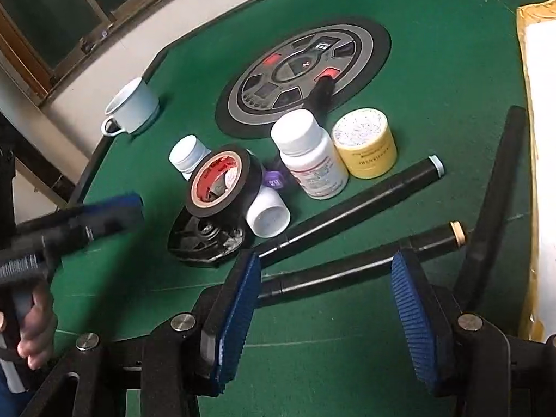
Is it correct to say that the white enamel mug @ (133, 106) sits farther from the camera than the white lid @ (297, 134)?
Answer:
yes
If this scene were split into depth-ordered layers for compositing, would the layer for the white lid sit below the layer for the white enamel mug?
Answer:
no
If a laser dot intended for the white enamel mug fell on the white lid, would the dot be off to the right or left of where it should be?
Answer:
right
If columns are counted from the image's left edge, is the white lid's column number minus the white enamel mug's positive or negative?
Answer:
positive
